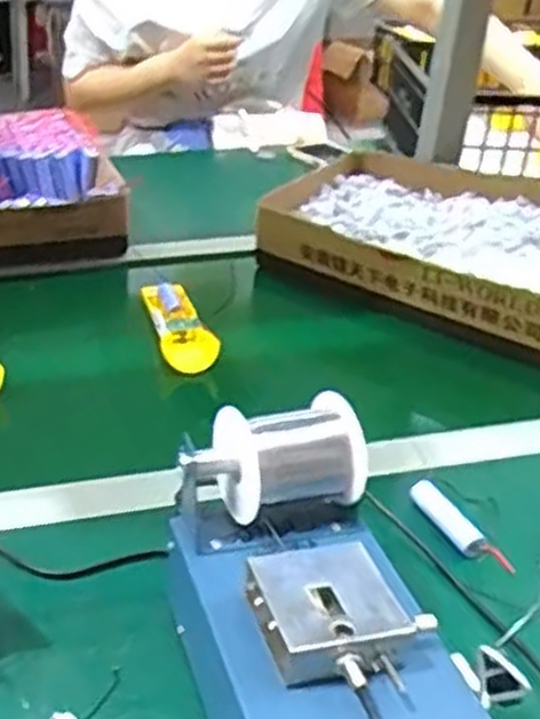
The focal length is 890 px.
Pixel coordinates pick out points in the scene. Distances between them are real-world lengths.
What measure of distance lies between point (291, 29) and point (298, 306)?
60.6cm

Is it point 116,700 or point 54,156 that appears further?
point 54,156

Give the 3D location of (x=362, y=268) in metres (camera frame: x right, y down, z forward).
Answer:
(0.091, -0.092, 0.924)

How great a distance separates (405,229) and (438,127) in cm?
14.4

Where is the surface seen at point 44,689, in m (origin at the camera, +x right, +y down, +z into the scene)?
(-0.127, 0.187, 0.482)

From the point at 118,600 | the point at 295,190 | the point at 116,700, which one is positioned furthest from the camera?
the point at 295,190

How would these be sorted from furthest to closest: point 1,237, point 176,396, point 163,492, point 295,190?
point 295,190, point 1,237, point 176,396, point 163,492

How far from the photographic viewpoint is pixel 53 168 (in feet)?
3.590

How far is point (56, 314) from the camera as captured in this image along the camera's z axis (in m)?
0.999

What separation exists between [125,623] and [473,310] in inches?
19.07

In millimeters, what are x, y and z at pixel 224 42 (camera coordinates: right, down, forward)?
(-70, -465, 1325)

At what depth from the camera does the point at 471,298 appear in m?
0.863

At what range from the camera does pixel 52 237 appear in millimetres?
958

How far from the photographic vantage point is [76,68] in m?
1.420

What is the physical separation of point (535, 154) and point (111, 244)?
568mm

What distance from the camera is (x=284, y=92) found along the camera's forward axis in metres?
1.498

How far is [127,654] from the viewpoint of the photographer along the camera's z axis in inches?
20.10

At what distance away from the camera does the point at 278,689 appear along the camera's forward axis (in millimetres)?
420

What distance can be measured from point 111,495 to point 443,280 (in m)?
0.403

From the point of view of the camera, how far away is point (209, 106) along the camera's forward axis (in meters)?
1.422

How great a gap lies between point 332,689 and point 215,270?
0.666 meters

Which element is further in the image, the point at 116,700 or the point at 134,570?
the point at 134,570

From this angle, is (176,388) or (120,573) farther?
(176,388)
